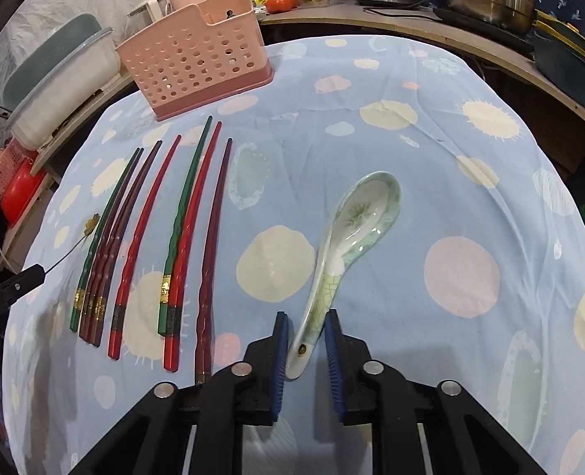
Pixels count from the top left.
Q: Point [288, 42] — depth? A rough figure will do.
A: around 13 in
Q: What depth does the camera see point [227, 371] at? A rough figure will do.
A: around 3 in
Q: camera to the ceramic soup spoon near [346, 244] distance pls
A rough figure will do.
A: around 5 in
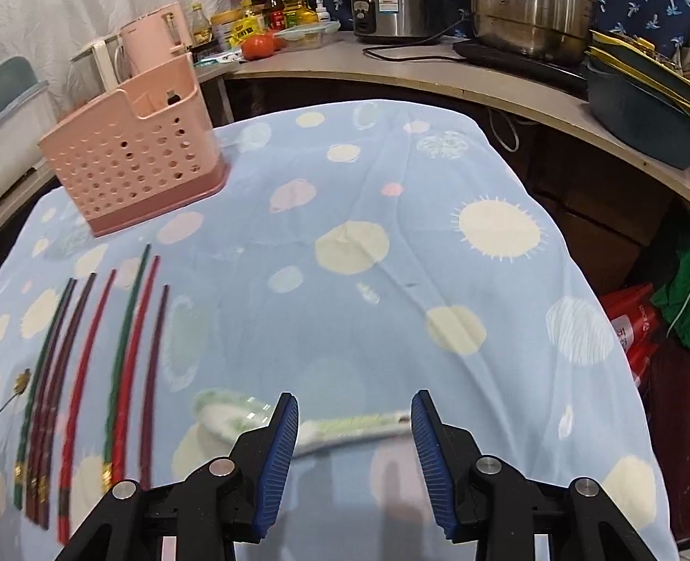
Q: Point [411, 206] — depth? A rough figure will do.
A: around 10 in
Q: What depth does the camera see the table near [462, 291] at? A rough figure will do.
A: around 8 in
Q: camera to the curved counter near [517, 94] distance pls
A rough figure will do.
A: around 17 in
